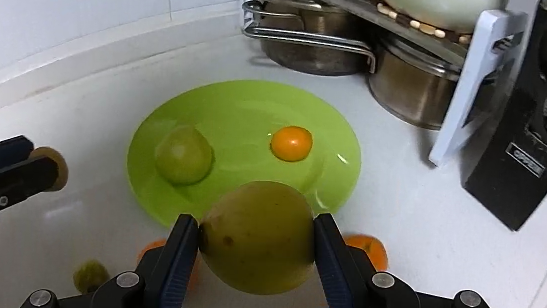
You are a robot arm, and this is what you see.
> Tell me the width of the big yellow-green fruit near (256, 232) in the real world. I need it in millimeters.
about 43 millimeters
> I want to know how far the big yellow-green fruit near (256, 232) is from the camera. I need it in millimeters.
about 105 millimeters
